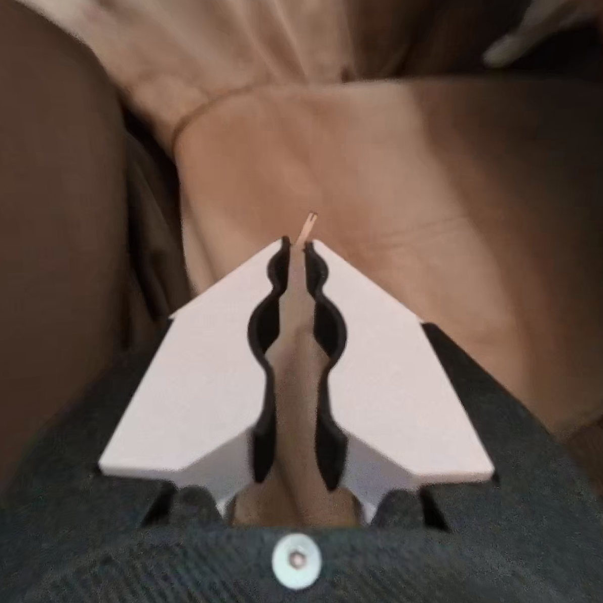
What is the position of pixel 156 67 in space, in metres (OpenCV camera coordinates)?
(-0.075, -0.120, 0.203)

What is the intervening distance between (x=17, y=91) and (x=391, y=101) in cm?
16.9

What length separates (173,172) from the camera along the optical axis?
22.1cm

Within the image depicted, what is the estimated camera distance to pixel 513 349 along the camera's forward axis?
0.194 metres

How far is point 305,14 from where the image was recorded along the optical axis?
21.7 centimetres

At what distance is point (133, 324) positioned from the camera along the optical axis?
0.174 meters

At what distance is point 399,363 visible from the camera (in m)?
0.084

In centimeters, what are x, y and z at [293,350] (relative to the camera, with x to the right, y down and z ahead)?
(-0.5, 2.3, 19.6)

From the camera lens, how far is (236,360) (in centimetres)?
8.4

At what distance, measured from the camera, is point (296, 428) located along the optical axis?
0.197 metres

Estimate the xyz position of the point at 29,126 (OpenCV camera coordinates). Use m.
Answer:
(-0.096, -0.061, 0.139)

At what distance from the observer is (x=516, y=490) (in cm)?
6.3

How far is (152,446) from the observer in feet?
0.224

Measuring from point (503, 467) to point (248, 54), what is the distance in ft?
0.709
